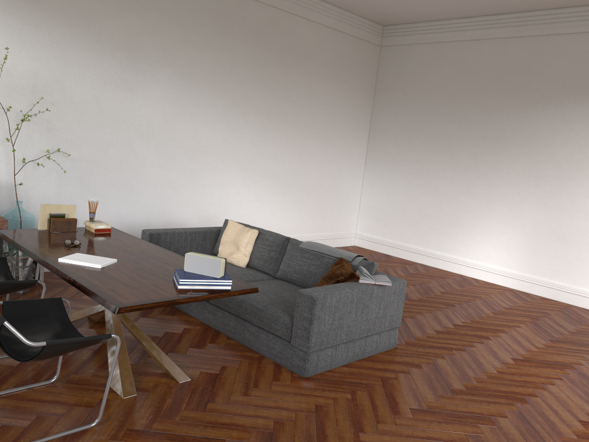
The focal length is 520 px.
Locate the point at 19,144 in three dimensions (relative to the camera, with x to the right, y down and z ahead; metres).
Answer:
(-2.91, -0.81, 5.49)

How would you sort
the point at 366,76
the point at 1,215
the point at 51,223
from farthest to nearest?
the point at 366,76 > the point at 1,215 > the point at 51,223

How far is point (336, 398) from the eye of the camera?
3630mm

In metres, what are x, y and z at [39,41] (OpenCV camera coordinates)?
(-2.67, -1.87, 5.45)

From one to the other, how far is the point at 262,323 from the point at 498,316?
332 centimetres

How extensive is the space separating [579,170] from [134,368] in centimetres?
629

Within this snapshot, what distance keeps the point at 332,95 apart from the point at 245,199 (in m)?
2.42

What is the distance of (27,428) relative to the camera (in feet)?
9.42

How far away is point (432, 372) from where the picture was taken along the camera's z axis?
428 centimetres

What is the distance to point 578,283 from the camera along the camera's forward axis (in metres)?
7.08

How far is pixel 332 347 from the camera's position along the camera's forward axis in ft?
13.4

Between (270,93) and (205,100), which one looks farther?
(270,93)

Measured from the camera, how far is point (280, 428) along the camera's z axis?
3.16 m

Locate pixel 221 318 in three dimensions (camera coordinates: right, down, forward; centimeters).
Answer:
(-65, 87, 462)

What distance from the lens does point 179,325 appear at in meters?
4.70

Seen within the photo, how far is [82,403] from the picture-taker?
3196 mm

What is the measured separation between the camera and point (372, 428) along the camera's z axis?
10.8ft

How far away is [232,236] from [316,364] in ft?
7.01

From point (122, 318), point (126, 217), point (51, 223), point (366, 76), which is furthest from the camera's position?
point (366, 76)

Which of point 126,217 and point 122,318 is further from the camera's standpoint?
point 126,217

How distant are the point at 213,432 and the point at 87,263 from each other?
1.44 meters

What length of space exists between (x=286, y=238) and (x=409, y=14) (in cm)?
497
